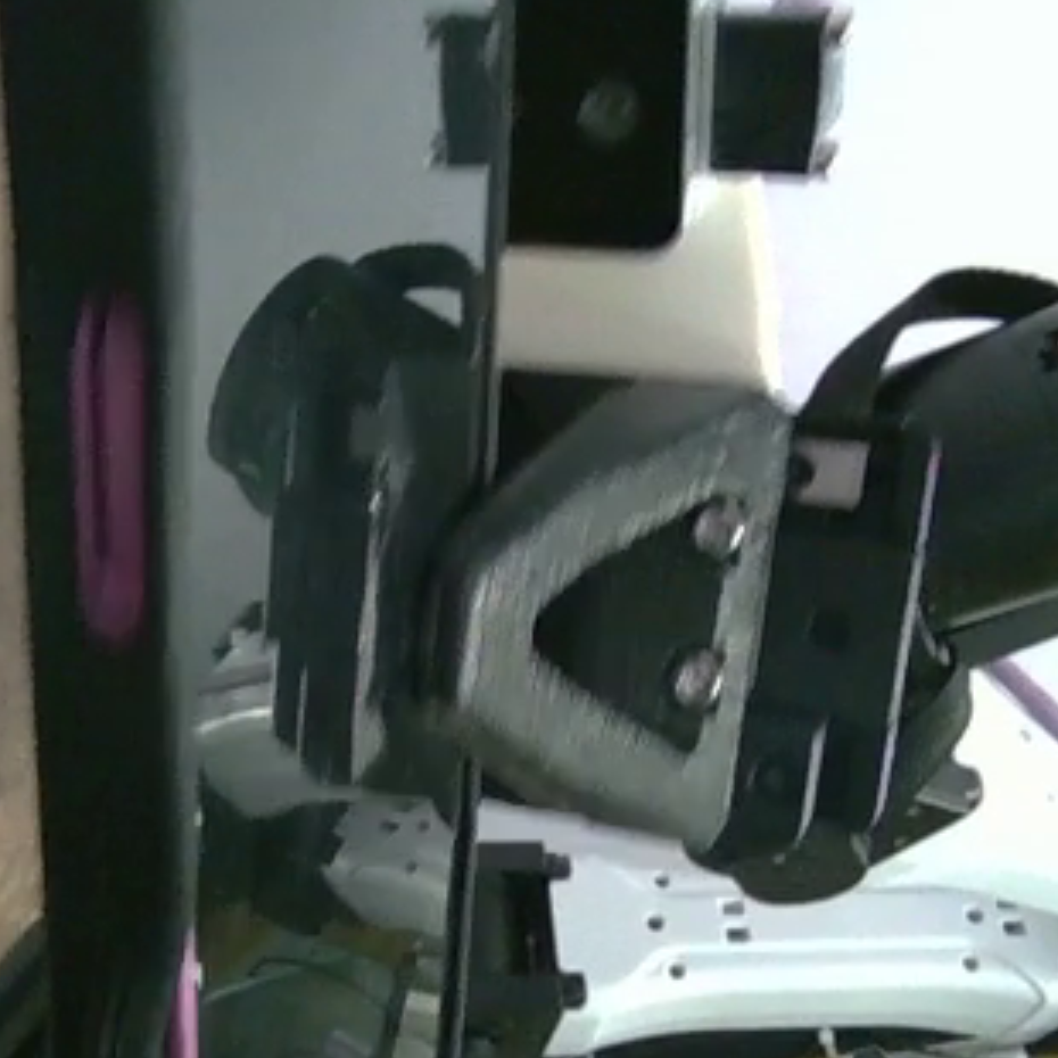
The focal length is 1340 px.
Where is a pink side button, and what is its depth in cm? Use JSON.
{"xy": [104, 465], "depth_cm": 7.9}
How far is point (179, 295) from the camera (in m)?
0.077
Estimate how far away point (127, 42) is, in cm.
7.2
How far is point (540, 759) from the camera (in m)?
0.151
